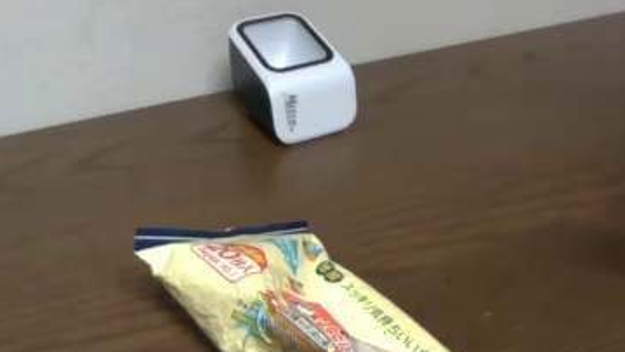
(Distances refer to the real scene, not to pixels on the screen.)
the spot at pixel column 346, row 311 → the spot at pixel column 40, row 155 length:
35 cm
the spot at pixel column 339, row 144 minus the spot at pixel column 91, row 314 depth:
19 cm
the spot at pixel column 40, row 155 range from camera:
50 cm
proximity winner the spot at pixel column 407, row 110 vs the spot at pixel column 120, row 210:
The spot at pixel column 120, row 210
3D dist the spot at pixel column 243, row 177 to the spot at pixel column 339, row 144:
10 cm
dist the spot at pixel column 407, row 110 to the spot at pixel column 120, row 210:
31 cm
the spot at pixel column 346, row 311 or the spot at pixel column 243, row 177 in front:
The spot at pixel column 346, row 311
